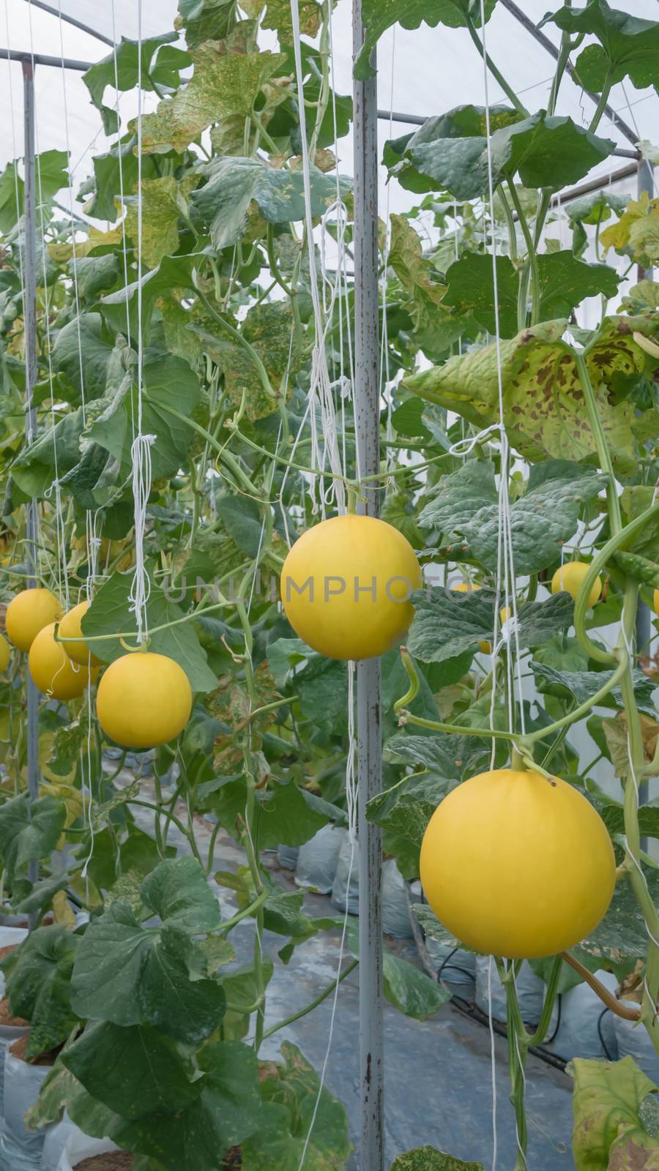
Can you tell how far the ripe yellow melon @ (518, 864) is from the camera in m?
1.15 m
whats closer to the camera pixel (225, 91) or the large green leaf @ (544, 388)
the large green leaf @ (544, 388)
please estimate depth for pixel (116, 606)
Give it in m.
1.91 m
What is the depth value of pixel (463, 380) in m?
1.30 m
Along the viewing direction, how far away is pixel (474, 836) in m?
1.16 m
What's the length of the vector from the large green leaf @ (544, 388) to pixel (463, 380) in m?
0.08 m
